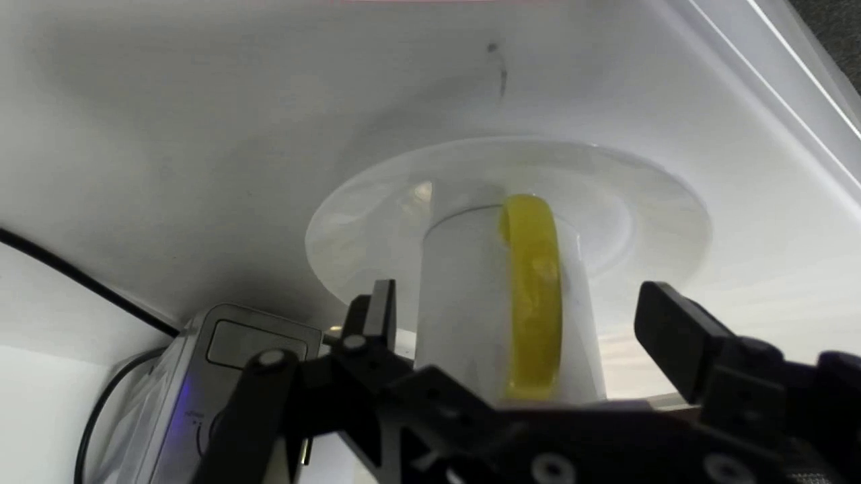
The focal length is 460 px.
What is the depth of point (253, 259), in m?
0.271
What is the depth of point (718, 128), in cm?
16.6
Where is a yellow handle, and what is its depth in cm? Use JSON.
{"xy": [527, 227], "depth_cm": 16.3}
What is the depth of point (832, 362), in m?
0.109
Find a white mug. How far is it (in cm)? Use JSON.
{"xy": [506, 327], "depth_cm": 17.0}
